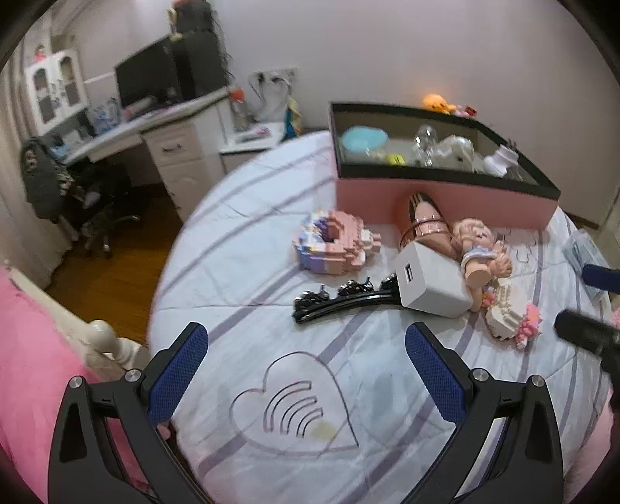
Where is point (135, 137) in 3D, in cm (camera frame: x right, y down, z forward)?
(-83.0, -58.1, 85.0)

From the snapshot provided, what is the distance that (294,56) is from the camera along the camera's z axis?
0.977m

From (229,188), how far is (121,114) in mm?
1911

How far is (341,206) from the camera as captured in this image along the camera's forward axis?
0.200 m

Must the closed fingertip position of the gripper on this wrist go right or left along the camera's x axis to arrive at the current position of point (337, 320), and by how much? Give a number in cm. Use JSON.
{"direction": "right", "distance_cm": 2.1}

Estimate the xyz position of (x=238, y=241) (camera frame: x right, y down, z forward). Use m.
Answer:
(-0.057, -0.012, 0.202)

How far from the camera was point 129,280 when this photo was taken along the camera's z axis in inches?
44.14

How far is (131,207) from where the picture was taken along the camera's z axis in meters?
1.518

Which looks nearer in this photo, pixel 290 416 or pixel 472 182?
pixel 290 416

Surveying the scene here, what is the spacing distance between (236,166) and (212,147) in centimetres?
16.9

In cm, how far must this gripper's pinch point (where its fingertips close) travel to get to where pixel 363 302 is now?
4.3

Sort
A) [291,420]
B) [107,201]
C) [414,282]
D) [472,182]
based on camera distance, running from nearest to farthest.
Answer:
[291,420] < [414,282] < [472,182] < [107,201]

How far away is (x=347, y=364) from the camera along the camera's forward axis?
0.414 ft

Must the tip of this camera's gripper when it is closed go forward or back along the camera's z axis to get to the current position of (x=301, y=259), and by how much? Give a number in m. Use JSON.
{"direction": "forward", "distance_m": 0.044}

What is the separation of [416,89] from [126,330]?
2.025m

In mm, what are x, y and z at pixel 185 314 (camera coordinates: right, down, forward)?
(-86, 43, 155)

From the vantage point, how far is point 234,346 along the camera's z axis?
13.7cm

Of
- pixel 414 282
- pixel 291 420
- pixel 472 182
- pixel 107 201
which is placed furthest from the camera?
pixel 107 201

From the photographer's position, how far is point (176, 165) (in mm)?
984

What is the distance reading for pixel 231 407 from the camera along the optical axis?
11.2 cm

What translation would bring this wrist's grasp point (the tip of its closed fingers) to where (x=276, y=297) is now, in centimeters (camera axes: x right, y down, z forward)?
(-1.9, -0.5, 3.1)

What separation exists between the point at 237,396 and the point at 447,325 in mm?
140

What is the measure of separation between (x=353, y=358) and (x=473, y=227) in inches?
5.46

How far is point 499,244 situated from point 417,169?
0.294 feet

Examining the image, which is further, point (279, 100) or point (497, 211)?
point (279, 100)

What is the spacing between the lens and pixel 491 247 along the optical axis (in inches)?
5.55
